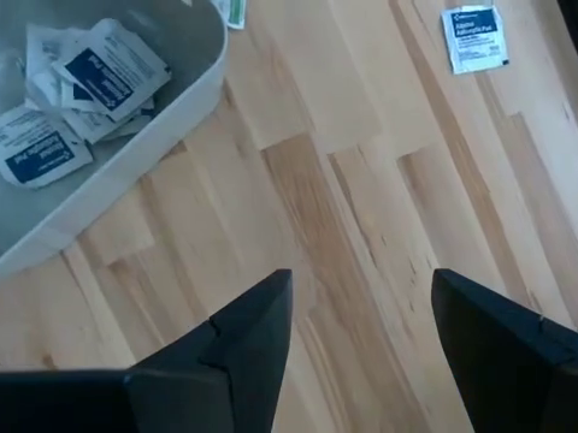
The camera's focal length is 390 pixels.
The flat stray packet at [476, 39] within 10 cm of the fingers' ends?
Nope

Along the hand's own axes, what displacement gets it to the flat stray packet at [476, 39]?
10.3 cm to the right, 8.0 cm up, 23.9 cm forward

